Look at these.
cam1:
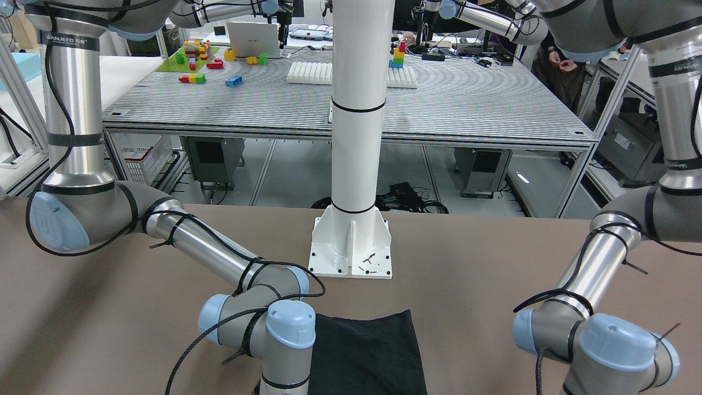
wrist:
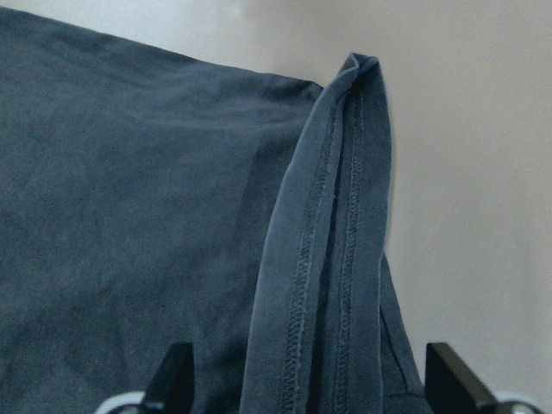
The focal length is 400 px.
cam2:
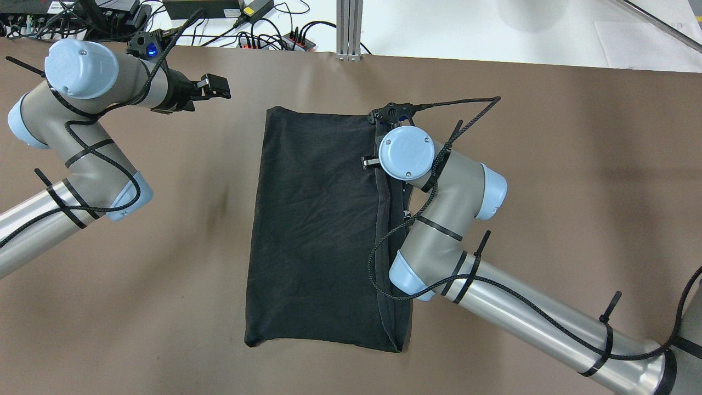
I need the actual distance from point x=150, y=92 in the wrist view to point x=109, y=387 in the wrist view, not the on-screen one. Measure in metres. Looks like 0.169 m.
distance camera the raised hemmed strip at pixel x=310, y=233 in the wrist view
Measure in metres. 0.204 m from the camera.
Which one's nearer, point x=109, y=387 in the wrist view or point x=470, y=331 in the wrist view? Point x=109, y=387 in the wrist view, I think.
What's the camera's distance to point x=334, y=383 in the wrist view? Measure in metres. It's about 0.176 m away.
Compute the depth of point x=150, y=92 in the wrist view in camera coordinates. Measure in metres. Point x=150, y=92 in the wrist view sits about 0.250 m away.
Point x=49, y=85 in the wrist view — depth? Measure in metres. Approximately 0.243 m.
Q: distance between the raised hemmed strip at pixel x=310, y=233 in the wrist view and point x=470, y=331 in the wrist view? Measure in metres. Straight line: 0.102 m.
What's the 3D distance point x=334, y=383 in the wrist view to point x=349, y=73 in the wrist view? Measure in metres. Approximately 0.183 m.
